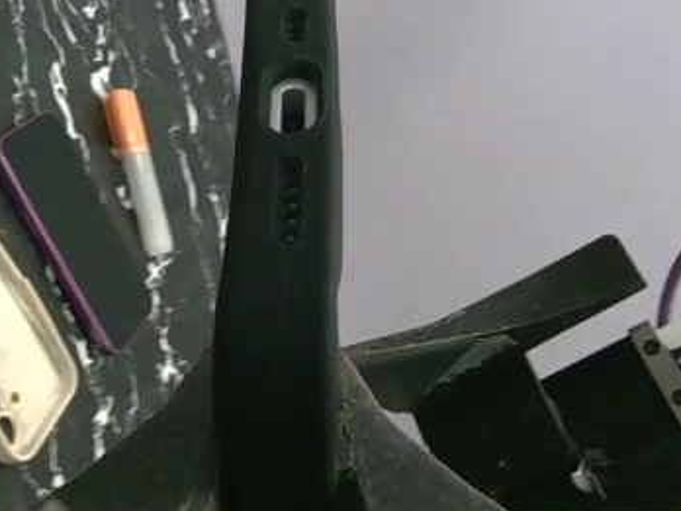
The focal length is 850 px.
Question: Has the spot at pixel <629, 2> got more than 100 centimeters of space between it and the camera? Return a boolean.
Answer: False

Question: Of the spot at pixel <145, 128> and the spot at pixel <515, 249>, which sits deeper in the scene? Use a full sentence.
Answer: For the spot at pixel <145, 128> versus the spot at pixel <515, 249>, the deeper object is the spot at pixel <515, 249>.

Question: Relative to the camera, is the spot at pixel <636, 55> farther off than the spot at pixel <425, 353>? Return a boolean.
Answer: True

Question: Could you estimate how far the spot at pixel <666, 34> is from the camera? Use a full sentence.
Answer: The camera depth at the spot at pixel <666, 34> is 73.5 centimeters.

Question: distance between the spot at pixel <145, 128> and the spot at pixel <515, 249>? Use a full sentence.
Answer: The spot at pixel <145, 128> and the spot at pixel <515, 249> sit about 35.6 centimeters from each other.

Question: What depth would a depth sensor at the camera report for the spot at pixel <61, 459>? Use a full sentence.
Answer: The camera sees the spot at pixel <61, 459> at a depth of 45.4 centimeters.

